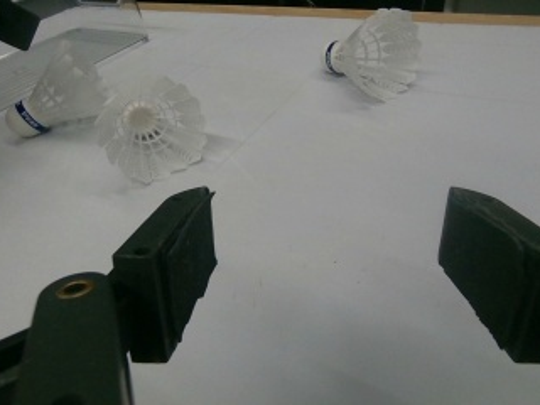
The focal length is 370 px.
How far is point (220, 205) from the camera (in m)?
0.209
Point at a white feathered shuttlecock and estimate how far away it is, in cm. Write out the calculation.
Position in the image: (373, 56)
Endpoints: (349, 78), (415, 34)
Size in the image = √((415 − 349)² + (78 − 34)²) = 79 px
Actual size ≈ 5.8 cm
Depth = focal length × actual size ÷ size in the image = 370 × 5.8 ÷ 79 = 27.2 cm
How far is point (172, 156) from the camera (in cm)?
23.4
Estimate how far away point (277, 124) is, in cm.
26.6
